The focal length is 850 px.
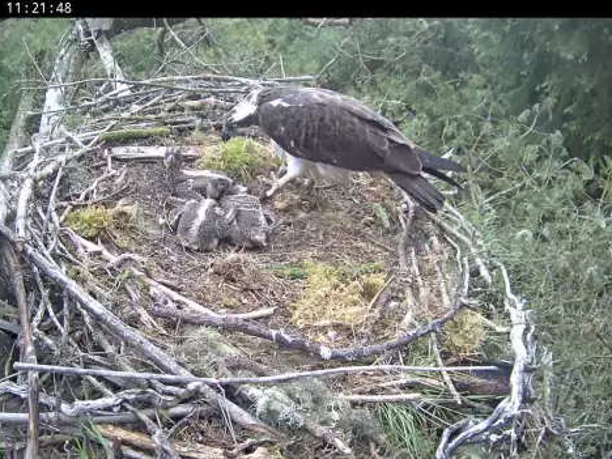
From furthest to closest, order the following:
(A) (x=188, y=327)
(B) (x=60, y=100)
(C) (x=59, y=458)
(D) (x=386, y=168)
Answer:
(B) (x=60, y=100), (D) (x=386, y=168), (A) (x=188, y=327), (C) (x=59, y=458)

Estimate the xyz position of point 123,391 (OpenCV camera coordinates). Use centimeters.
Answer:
(-65, 58, 299)

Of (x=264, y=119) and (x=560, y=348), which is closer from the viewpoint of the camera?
(x=560, y=348)

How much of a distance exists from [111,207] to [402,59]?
9.99 feet

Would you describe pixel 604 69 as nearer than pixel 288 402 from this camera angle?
No

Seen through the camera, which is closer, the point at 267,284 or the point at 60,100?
the point at 267,284

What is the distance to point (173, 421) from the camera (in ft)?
9.85

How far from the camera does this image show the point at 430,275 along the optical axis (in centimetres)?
418

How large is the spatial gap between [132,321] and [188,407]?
671mm

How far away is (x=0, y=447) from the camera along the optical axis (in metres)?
2.97

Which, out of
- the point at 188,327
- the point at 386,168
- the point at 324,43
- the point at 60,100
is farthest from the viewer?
the point at 324,43

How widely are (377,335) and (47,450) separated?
146 centimetres

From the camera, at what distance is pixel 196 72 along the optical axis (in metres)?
6.04

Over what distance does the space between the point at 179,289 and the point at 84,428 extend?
1064 mm

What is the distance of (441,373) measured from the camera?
3.40 m

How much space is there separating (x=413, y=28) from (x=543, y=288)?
324 centimetres

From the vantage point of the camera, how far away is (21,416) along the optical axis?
2.89 m

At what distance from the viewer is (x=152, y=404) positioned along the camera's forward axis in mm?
3051

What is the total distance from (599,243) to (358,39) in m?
3.12

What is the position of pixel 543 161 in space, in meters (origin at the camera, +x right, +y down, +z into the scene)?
(1.52, -0.44, 5.49)

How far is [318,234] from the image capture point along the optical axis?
452cm

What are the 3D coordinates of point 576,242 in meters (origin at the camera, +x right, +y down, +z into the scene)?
(1.40, 0.07, 4.44)

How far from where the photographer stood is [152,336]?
11.4 ft
